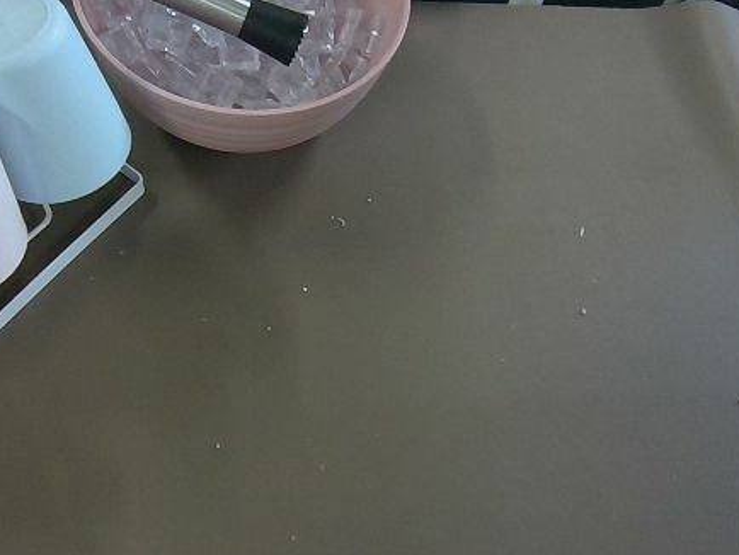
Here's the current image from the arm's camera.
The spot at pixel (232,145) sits 475 millimeters from the camera.
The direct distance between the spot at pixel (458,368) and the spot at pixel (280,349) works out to 111 millimeters.
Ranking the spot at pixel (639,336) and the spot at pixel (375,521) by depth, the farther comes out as the spot at pixel (639,336).
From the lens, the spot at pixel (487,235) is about 536 millimeters away.
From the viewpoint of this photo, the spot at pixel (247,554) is 421 millimeters away.
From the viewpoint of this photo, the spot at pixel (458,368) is 491 millimeters away.
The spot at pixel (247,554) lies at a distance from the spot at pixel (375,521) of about 73 millimeters.
